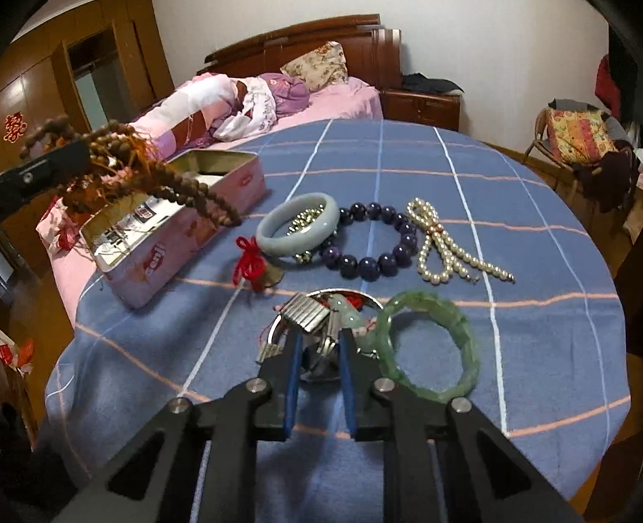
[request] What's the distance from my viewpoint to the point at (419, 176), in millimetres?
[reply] 262 millimetres
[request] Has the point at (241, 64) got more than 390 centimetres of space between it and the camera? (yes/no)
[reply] No
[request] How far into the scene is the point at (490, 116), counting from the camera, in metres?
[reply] 1.404 metres
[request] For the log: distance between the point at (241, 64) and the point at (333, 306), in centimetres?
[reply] 249.4 centimetres
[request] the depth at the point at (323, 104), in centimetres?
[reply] 122.5 centimetres
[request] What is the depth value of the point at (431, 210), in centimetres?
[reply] 20.8 centimetres
